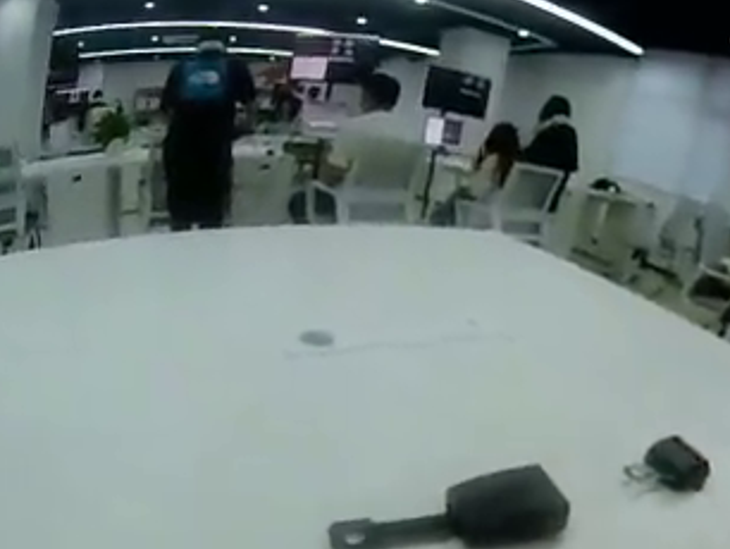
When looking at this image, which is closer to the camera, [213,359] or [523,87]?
[213,359]

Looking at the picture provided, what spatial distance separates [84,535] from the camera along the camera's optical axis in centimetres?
25.6

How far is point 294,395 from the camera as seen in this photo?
44.1 cm

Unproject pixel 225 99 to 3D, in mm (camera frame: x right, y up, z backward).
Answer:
(-728, 891, -2382)

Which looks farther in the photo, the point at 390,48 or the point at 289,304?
the point at 390,48

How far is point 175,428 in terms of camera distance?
0.38 metres

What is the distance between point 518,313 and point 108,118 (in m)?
3.29

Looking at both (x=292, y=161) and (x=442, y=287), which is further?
(x=292, y=161)

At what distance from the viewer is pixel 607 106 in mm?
5010

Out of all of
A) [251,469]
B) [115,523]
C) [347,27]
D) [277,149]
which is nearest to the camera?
[115,523]

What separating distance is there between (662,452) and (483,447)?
0.532 ft

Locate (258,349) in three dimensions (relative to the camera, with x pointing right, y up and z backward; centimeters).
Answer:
(-11.3, -7.5, -52.3)

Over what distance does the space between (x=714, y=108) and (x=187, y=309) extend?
16.777ft

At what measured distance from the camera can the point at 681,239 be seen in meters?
3.43

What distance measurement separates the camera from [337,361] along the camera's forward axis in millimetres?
510

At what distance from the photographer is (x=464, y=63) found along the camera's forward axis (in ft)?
19.75

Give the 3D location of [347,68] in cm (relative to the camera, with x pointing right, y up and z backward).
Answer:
(-22.6, 174.6, -404.0)

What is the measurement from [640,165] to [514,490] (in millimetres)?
5254

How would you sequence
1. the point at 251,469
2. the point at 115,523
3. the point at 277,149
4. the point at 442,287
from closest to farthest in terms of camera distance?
1. the point at 115,523
2. the point at 251,469
3. the point at 442,287
4. the point at 277,149

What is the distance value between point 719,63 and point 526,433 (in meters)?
5.25

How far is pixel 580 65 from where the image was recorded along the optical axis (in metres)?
5.31

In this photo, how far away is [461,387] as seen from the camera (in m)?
0.48

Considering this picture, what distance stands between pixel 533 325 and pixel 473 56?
6.15m
